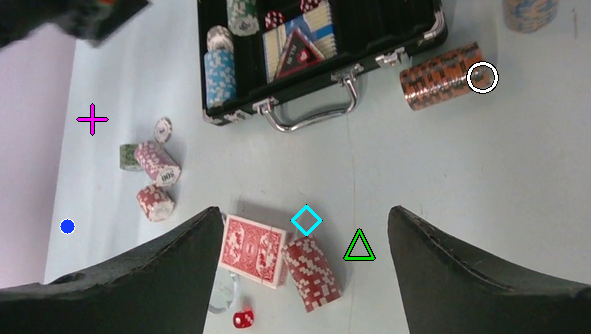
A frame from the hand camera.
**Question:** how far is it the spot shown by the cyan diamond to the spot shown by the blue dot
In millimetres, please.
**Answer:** 550

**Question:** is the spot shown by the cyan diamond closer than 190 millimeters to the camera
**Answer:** No

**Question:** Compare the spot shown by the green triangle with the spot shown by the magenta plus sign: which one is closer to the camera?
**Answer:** spot shown by the green triangle

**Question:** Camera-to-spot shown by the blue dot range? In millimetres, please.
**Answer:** 682

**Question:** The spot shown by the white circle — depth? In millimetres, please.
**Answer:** 274

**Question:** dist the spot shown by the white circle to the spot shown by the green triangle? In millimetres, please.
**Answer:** 188

